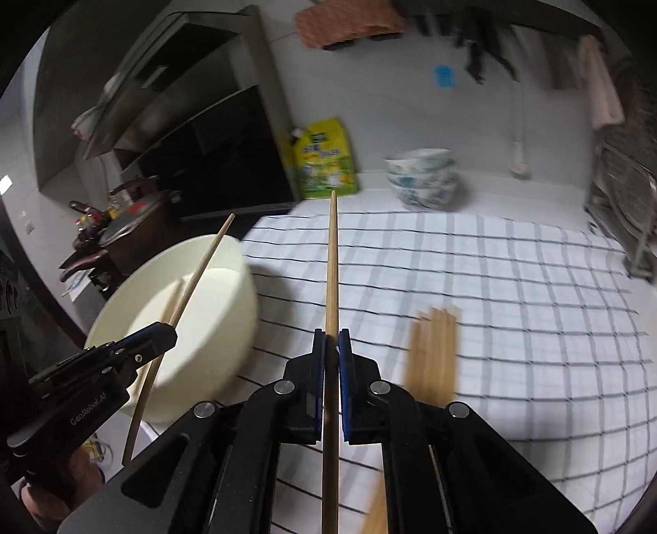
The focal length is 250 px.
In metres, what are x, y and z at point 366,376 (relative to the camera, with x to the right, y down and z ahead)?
(0.013, 0.035, 0.085)

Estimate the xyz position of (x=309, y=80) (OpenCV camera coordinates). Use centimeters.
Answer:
(-4.3, -41.9, 40.8)

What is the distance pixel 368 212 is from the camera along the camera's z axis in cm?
40.8

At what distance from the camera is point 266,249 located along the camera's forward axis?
0.425 metres

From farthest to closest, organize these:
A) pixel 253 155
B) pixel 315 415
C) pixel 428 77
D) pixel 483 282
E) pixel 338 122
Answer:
pixel 253 155
pixel 338 122
pixel 428 77
pixel 483 282
pixel 315 415

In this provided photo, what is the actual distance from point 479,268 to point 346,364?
27.0cm

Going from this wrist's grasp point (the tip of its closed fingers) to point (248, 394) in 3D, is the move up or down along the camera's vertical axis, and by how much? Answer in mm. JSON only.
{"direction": "down", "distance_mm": 79}

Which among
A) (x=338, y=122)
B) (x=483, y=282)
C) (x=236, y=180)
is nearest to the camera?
(x=483, y=282)

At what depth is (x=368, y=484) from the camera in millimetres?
144

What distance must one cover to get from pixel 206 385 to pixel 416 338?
20.8cm

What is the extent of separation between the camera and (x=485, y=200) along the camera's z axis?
402 millimetres

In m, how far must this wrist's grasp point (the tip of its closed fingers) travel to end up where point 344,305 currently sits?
0.164

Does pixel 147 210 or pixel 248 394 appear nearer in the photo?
pixel 248 394

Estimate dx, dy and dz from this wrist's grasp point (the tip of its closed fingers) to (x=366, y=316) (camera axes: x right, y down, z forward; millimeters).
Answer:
(38, 3, 143)

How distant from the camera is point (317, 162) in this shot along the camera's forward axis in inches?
20.26

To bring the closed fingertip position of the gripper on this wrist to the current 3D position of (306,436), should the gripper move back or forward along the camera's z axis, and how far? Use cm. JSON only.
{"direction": "back", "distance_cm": 6.7}

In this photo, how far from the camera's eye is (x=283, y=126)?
46.8 cm

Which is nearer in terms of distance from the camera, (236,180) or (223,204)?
(236,180)

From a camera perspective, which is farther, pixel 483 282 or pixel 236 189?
pixel 236 189

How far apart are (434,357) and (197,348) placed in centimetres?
20.8

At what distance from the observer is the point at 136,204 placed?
36.9 cm

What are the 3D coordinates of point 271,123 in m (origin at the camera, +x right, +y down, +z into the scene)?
(-0.119, -0.317, 0.432)

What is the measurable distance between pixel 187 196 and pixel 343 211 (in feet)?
1.808

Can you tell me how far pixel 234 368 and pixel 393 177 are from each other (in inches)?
14.08

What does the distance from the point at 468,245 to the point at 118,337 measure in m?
0.561

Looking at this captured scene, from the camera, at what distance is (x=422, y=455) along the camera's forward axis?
1.84 inches

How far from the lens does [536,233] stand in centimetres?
26.9
